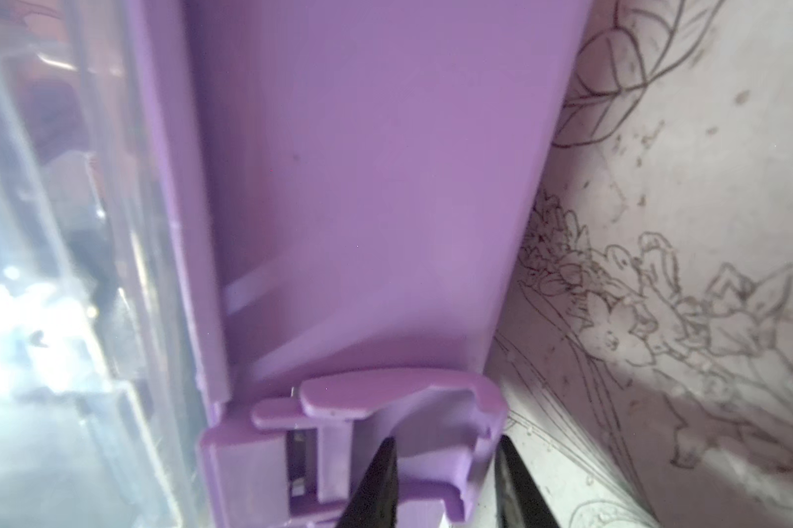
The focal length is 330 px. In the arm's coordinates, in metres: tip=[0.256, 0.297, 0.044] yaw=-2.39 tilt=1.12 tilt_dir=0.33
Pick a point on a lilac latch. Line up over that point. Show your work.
Lilac latch: pixel (387, 392)
Spot straight below the gripper: (445, 457)
Offset right in the picture ≈ 0.007 m (as if seen from straight overhead; perspective puts the point's pixel left of the landing spot)
Offset up in the picture ≈ 0.025 m
Picture right, in the arm's axes = (cos(yaw), sin(yaw)) = (cos(-2.39), sin(-2.39)) = (-0.731, -0.683)
Picture up, in the arm's axes = (-sin(yaw), cos(yaw)) = (0.683, -0.731)
Move = offset right × picture right + offset up × picture up = 0.007 × (-0.731, -0.683) + 0.025 × (0.683, -0.731) = (0.012, -0.023) m
New position = tip + move = (0.256, 0.297) + (0.012, -0.023) = (0.268, 0.274) m
Distance to move = √(0.012² + (-0.023)²) = 0.026 m
Lined up to begin with (within 0.02 m)? 0.026 ≥ 0.02, so no
